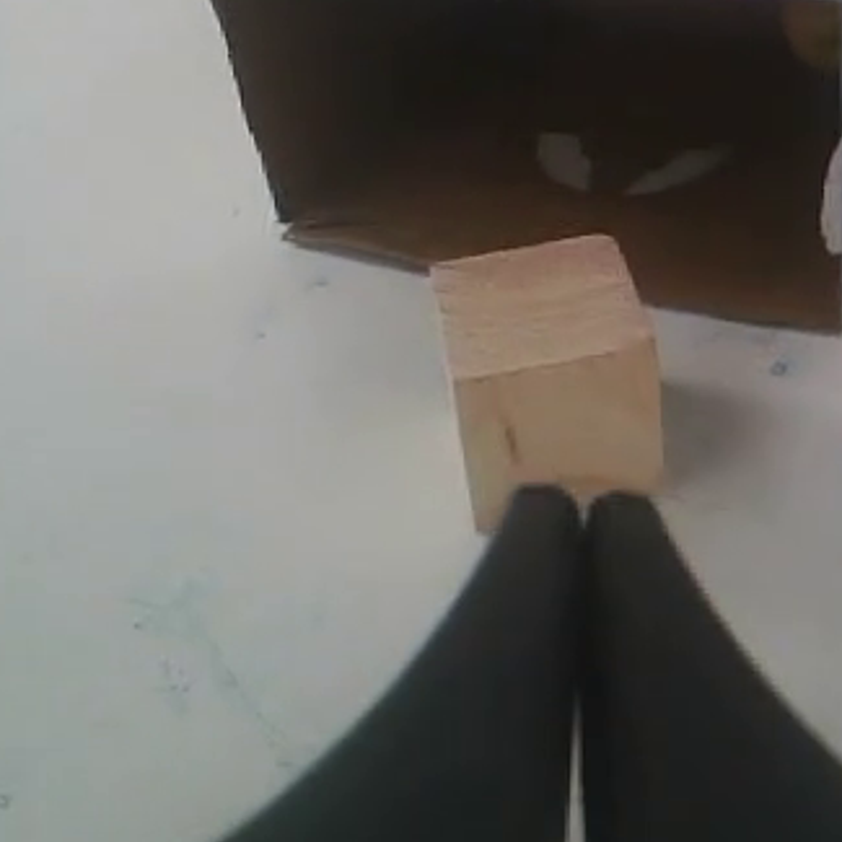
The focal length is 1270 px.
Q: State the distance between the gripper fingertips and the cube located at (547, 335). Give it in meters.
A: 0.250
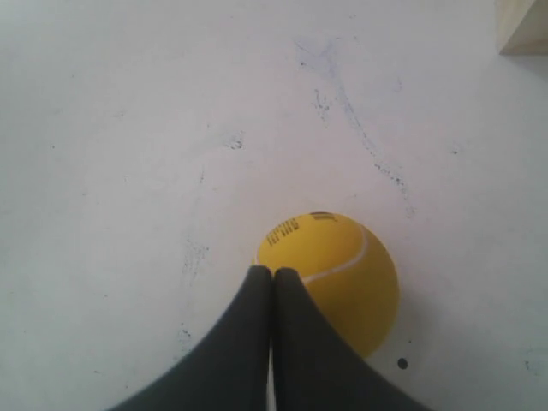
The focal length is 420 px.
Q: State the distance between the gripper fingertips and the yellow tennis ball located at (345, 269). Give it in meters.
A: 0.035
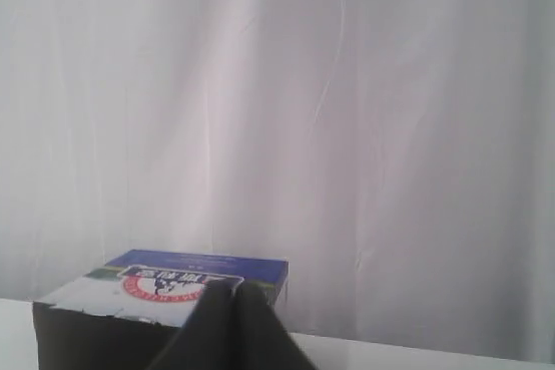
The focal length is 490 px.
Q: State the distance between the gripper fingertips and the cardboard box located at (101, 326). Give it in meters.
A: 0.424
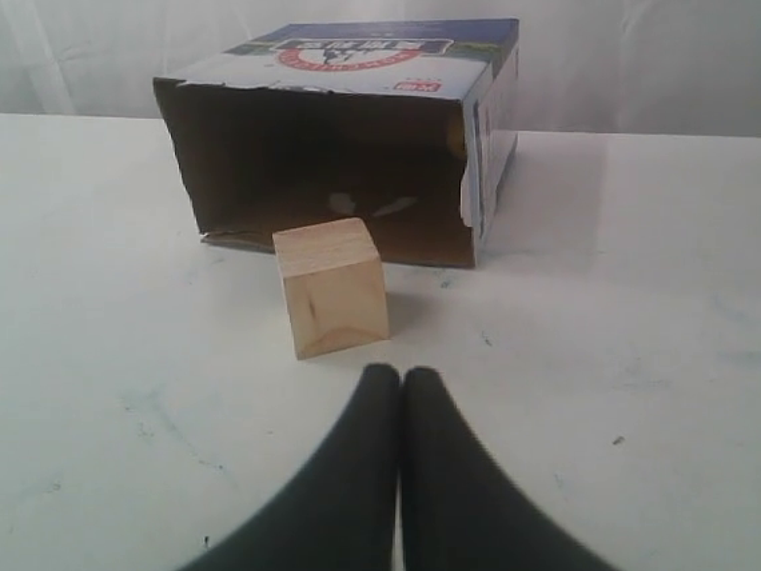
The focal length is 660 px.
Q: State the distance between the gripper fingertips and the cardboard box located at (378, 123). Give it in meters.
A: 0.356
